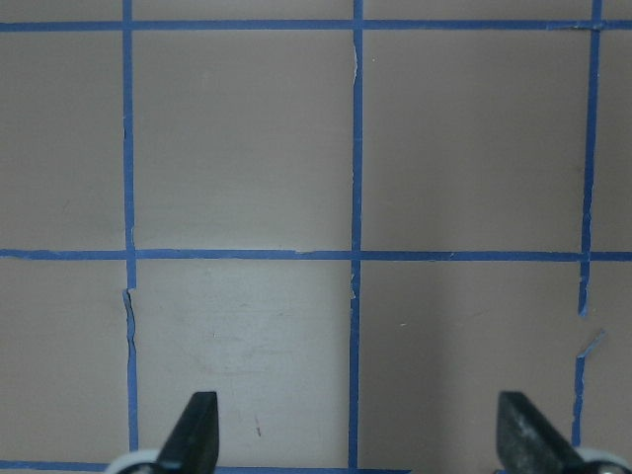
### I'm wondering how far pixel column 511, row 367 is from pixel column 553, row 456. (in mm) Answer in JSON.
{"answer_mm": 420}

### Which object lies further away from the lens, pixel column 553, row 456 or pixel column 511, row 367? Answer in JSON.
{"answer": "pixel column 511, row 367"}

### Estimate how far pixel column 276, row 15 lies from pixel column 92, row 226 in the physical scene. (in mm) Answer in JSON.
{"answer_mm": 297}

